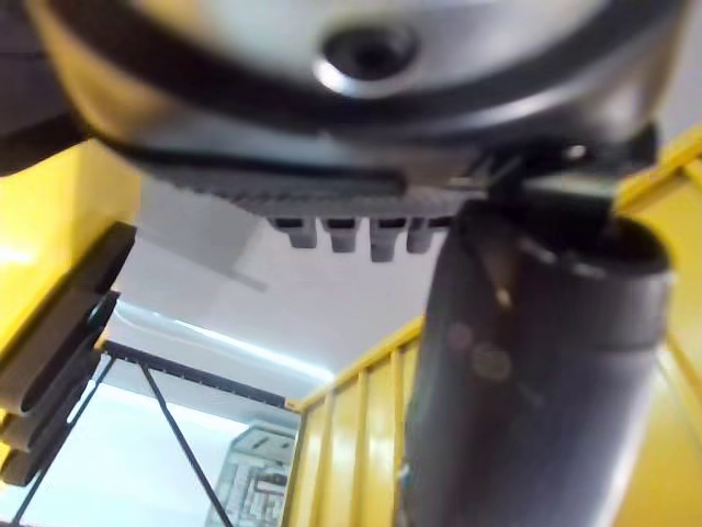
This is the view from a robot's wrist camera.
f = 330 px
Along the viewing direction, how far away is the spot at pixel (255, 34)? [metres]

0.044 m

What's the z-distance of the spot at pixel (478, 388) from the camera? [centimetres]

6.2 cm

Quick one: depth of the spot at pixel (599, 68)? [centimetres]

4.2 cm

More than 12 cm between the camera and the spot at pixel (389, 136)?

nope

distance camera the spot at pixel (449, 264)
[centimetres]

6.5 cm

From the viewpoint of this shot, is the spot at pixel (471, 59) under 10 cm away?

yep

